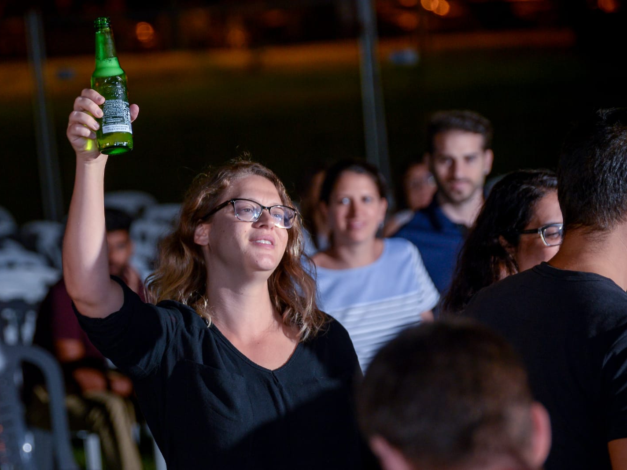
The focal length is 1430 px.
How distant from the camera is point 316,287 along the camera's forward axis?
4.20 m

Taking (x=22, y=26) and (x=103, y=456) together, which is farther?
(x=22, y=26)

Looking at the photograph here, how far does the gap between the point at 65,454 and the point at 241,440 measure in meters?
2.27

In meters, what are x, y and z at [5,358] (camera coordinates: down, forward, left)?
(0.50, 5.79, 1.25)

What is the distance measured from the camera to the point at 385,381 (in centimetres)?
178

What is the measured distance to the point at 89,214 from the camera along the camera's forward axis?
296 cm

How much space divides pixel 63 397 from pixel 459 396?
160 inches

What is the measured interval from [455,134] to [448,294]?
2707 millimetres

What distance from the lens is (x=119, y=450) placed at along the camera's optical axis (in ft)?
21.8

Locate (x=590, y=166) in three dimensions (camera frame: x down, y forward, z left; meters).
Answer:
(-0.14, 2.90, -0.56)

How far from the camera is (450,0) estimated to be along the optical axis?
2264 cm

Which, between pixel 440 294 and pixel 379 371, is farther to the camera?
pixel 440 294

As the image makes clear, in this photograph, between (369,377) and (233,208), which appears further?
(233,208)

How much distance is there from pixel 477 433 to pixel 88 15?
525 inches

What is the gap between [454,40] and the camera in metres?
24.3

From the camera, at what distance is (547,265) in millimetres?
2964

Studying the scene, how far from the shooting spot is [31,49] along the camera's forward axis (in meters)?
13.4

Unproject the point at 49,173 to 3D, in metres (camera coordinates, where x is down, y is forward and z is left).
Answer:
(-0.60, 13.91, 2.57)

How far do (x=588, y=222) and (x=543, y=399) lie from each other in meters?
0.38

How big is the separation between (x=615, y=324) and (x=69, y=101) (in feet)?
77.8

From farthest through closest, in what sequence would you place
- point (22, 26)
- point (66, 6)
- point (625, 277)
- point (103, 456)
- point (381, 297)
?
point (66, 6), point (22, 26), point (103, 456), point (381, 297), point (625, 277)

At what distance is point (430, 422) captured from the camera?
1695mm

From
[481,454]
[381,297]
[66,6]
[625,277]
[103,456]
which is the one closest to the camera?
[481,454]
